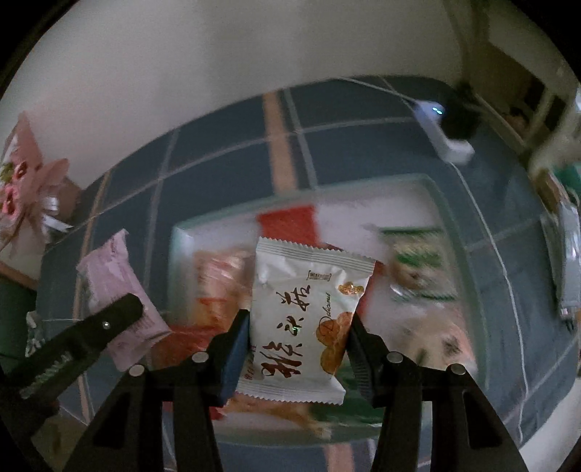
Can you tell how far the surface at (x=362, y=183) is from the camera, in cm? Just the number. 22.3
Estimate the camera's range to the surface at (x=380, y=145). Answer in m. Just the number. 0.253
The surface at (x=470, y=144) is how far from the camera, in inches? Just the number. 8.1
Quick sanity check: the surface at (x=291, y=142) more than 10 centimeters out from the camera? yep
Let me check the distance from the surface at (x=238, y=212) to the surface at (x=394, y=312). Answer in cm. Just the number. 17.9
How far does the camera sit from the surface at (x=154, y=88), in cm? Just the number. 26.4
